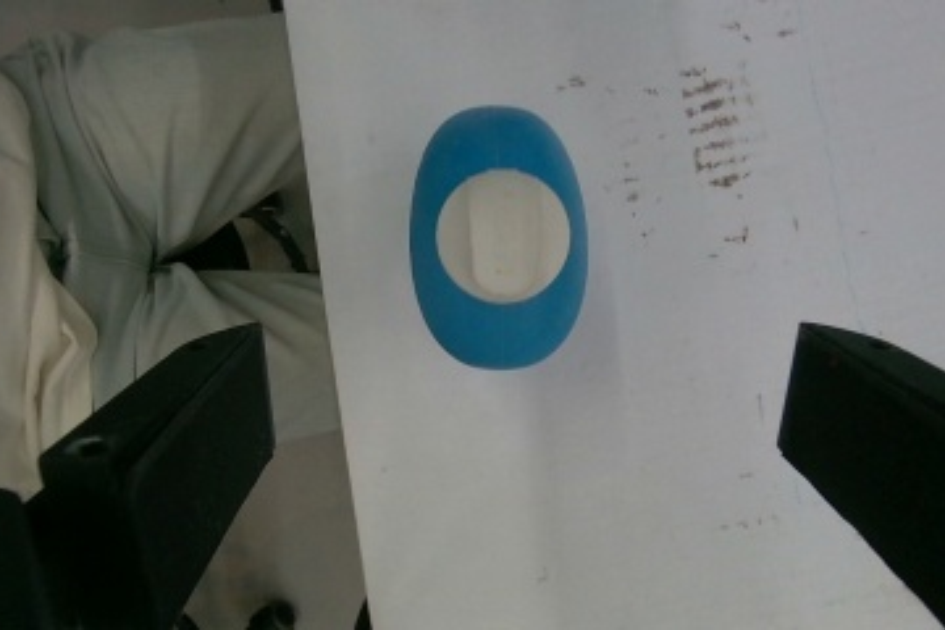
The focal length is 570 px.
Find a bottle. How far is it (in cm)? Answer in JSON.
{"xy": [502, 253], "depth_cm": 13.2}
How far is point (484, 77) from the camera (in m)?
0.332
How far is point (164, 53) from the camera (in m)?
0.461
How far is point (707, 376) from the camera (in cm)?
32.6
